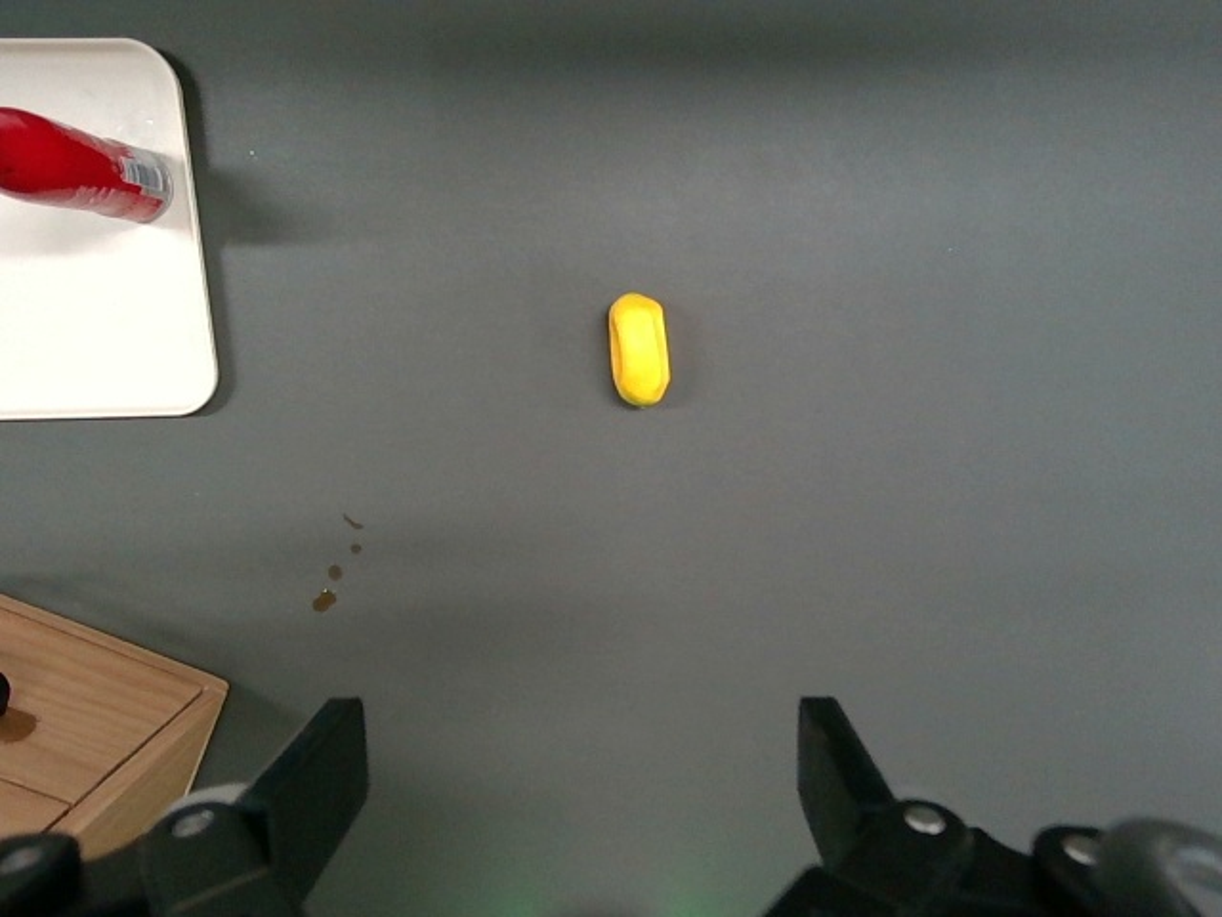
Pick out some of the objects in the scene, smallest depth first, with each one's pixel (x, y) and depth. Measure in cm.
1. red bottle: [42, 161], 42.1 cm
2. wooden box: [100, 734], 50.3 cm
3. yellow object: [640, 371], 52.9 cm
4. white tray: [100, 316], 55.0 cm

